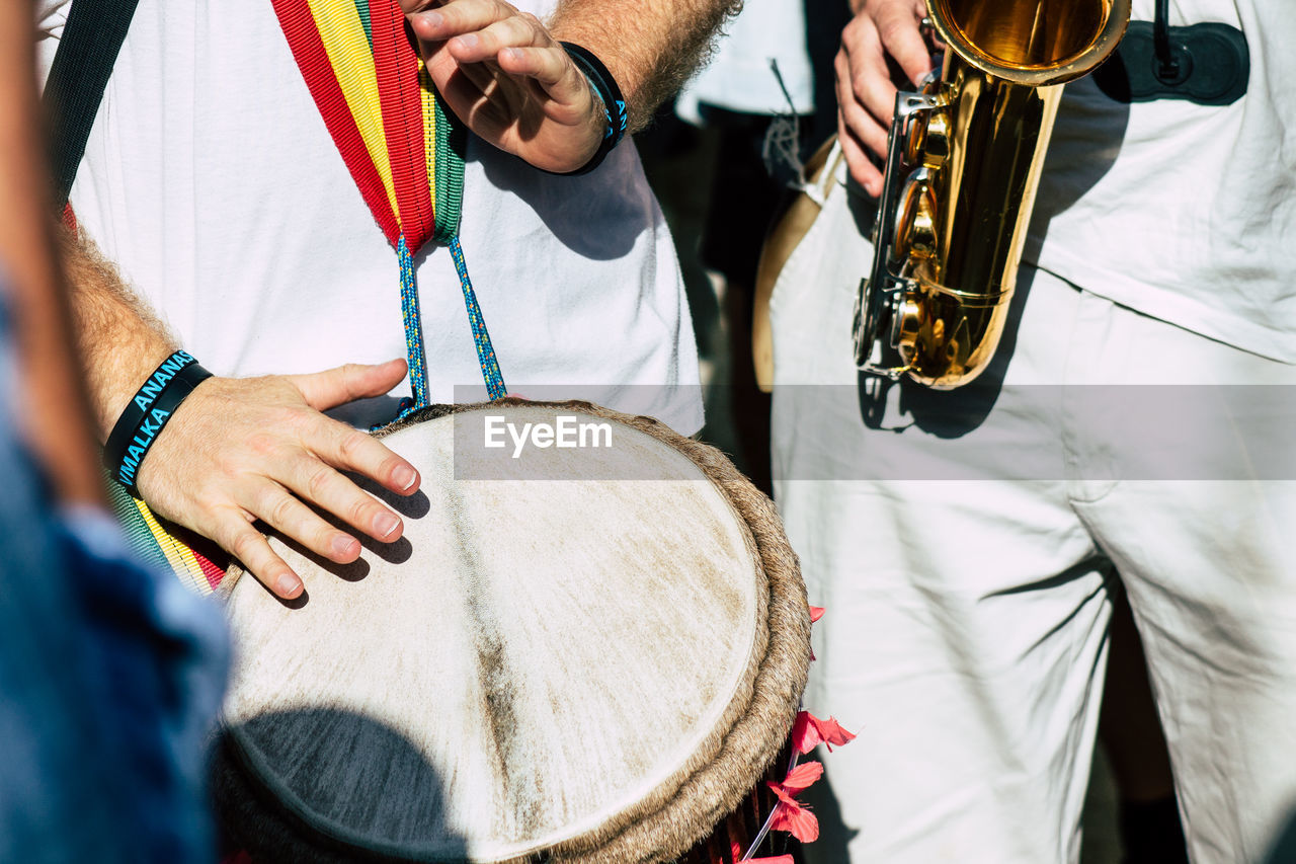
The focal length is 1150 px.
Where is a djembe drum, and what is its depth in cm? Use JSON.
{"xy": [521, 659], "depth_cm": 57.5}
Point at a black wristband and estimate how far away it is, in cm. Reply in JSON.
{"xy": [149, 415], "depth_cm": 64.3}
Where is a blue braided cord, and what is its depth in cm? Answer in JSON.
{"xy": [412, 331], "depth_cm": 73.3}
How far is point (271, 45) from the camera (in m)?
0.685
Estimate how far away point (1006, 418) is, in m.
0.872
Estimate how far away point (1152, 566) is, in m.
0.816
